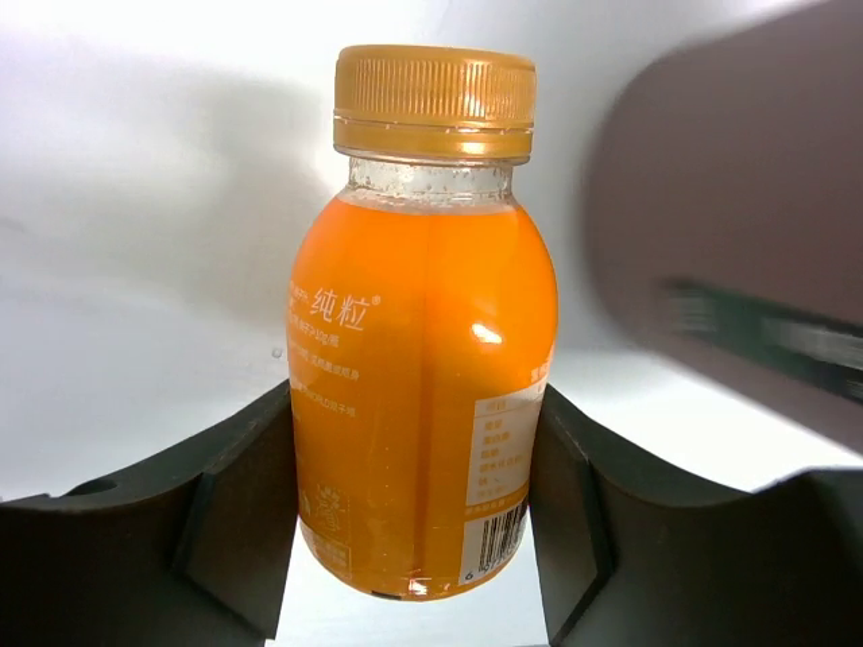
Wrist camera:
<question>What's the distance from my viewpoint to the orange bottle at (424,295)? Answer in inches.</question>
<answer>3.6 in</answer>
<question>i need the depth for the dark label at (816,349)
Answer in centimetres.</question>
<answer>15.1 cm</answer>
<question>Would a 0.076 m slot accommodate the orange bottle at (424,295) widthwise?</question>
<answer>Yes</answer>
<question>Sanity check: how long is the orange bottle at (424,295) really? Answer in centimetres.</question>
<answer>11.0 cm</answer>
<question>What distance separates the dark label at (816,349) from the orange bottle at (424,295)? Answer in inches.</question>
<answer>5.0 in</answer>
